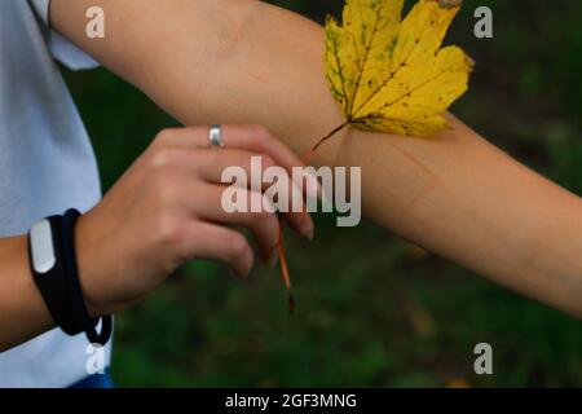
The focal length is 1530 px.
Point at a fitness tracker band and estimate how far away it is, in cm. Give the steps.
Location: (62, 277)
Endpoints: (43, 220), (93, 343)
Size in the image = √((93 − 43)² + (343 − 220)²) = 133 px
Physical size ≈ 6.7 cm
Distance = focal length × physical size / size in the image = 1530 × 6.7 / 133 = 77.1 cm
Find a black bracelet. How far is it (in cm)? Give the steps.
Location: (76, 286)
Endpoints: (62, 217), (96, 343)
Size in the image = √((96 − 62)² + (343 − 217)²) = 131 px
Physical size ≈ 6.6 cm
Distance = focal length × physical size / size in the image = 1530 × 6.6 / 131 = 77.1 cm
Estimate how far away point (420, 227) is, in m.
0.84
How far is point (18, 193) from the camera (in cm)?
95.7
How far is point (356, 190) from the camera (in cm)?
84.8
